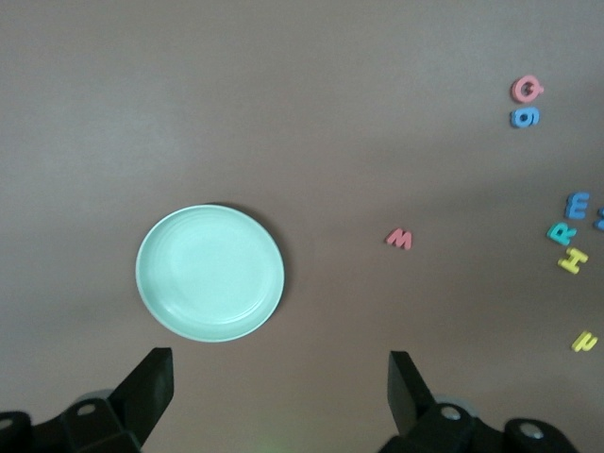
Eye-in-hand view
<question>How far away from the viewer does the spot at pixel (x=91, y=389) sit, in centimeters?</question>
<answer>56.5 cm.</answer>
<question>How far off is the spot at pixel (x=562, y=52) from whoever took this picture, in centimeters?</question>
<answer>47.5 cm.</answer>
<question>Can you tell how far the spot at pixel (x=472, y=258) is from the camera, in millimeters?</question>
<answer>538 mm.</answer>
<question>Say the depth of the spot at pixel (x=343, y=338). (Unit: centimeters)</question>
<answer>56.0 cm.</answer>
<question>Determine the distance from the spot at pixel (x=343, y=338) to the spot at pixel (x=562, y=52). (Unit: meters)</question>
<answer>0.494 m.</answer>
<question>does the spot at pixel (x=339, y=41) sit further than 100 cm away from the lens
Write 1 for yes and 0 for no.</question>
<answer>0</answer>
